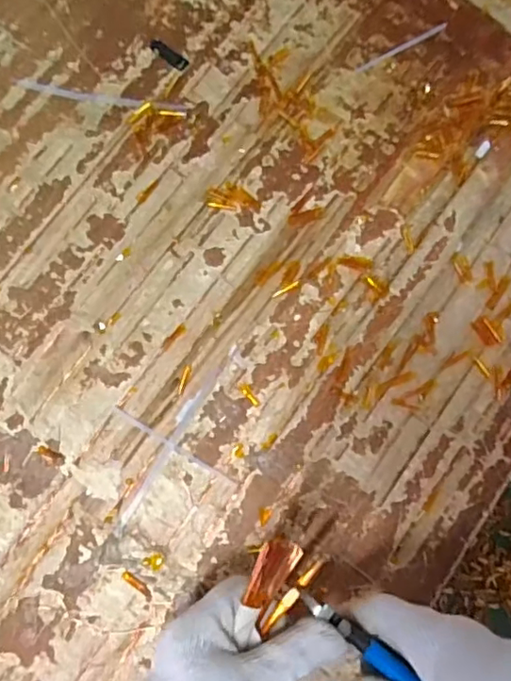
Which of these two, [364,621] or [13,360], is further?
[13,360]

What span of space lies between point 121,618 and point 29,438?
0.152 meters

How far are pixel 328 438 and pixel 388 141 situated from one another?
0.850 feet

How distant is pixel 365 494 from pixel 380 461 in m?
0.028

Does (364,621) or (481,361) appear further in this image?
(481,361)

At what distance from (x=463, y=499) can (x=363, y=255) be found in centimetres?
20.8

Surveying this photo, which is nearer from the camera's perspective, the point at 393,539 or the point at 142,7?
the point at 393,539

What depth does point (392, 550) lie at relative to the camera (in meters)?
0.416

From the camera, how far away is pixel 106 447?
42.8cm

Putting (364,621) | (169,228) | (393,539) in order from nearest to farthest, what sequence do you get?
1. (364,621)
2. (393,539)
3. (169,228)

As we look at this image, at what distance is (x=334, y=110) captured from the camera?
0.478 m

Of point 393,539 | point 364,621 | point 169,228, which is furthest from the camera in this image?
point 169,228

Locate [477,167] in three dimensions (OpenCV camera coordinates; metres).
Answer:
(0.191, -0.149, 0.470)

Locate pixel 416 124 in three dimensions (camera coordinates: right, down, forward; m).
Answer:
(0.140, -0.187, 0.476)

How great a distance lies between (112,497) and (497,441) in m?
0.303

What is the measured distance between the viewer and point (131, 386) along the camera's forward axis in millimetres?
434

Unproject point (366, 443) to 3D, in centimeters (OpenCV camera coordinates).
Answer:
(8.7, 8.1, 42.8)

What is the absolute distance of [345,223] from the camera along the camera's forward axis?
46.0 cm

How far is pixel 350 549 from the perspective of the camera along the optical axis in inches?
16.28

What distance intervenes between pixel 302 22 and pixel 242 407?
0.347 m

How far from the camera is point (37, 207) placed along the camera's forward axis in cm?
45.8

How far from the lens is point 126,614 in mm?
405

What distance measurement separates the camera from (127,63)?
1.573 feet
